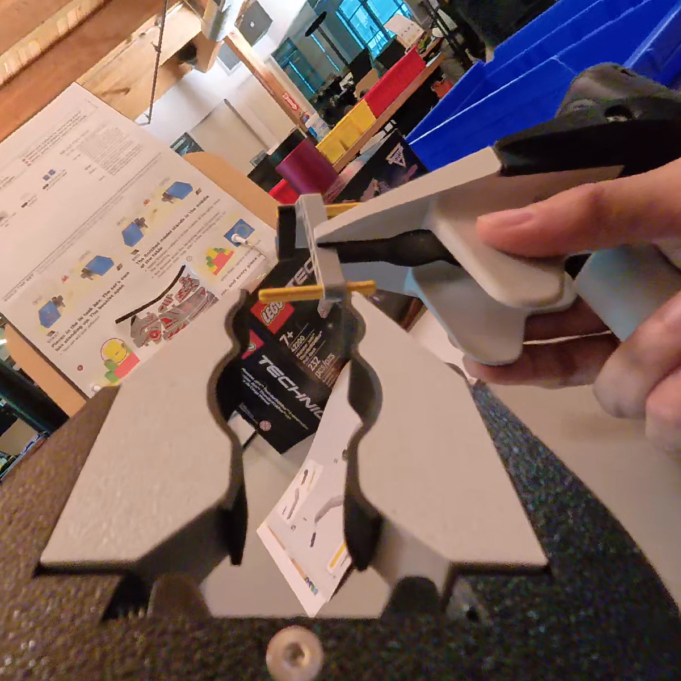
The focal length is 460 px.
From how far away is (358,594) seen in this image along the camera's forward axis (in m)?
0.263

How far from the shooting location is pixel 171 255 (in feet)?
1.712

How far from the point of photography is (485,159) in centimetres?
15.6

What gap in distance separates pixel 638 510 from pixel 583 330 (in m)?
0.079

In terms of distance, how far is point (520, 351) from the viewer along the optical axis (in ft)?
0.551

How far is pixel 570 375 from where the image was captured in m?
0.188

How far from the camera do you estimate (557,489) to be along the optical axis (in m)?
0.078

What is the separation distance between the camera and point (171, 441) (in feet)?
0.259

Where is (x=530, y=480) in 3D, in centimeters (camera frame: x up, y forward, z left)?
(-2.3, 7.9, -3.0)

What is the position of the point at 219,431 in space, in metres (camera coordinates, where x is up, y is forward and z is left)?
(-0.017, 0.083, 0.023)

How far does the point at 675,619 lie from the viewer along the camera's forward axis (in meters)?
0.061

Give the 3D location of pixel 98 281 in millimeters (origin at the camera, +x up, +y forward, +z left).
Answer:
(67, 506, 286)

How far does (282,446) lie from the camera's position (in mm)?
450
